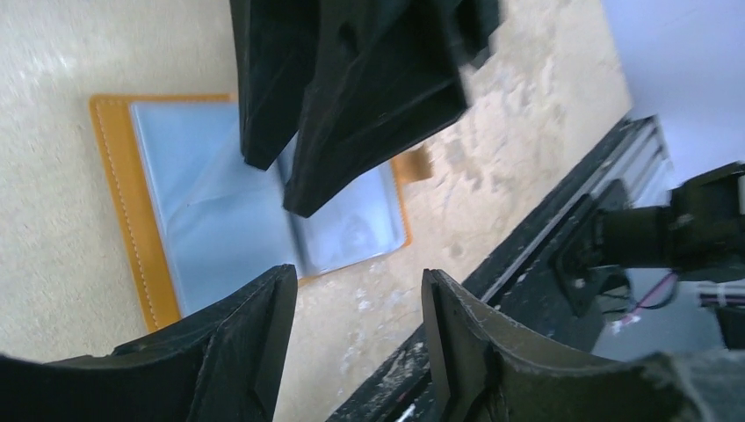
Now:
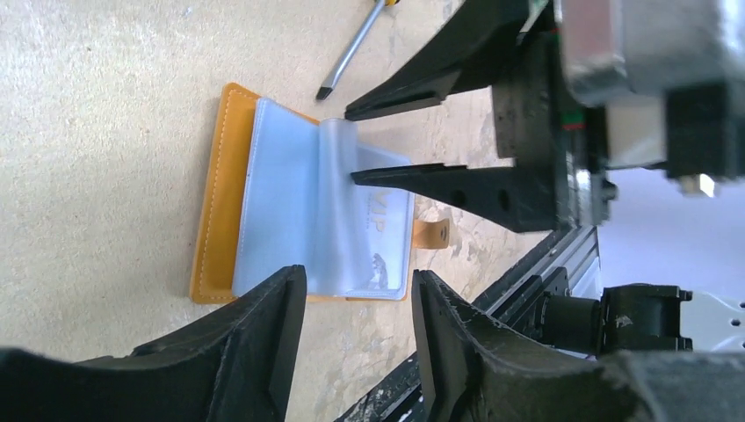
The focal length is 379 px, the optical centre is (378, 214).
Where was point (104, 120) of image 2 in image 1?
[28, 126]
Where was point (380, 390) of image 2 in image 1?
[419, 343]
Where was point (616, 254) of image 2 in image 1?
[688, 151]
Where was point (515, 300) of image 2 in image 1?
[563, 225]
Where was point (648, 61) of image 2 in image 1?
out of view
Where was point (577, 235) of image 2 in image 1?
[634, 140]
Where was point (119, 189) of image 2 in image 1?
[65, 191]
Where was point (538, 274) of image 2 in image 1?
[588, 192]
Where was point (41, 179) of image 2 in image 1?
out of view
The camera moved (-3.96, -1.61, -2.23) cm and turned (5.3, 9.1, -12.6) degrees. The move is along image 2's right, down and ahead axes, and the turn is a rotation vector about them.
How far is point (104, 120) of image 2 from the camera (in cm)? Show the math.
In image 1: (28, 126)
Lens distortion: small
Without the rotation = (28, 126) rotated by (-5.3, -9.1, 12.6) degrees = (-59, 58)
Shift in x = -59 - 104 = -163 px
Pixels from centre = -59 - 378 = -437 px
Depth = (focal length · move right - pixels from centre · move ahead) / shift = (379 · (-3.96) - (-437) · (-2.23)) / (-163) = (-1500.84 - 974.51) / (-163) = -2475.35 / (-163) = 15.2 cm
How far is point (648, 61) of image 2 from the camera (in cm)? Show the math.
In image 1: out of view, so can't triangulate
Estimated depth ≈ 10.1 cm
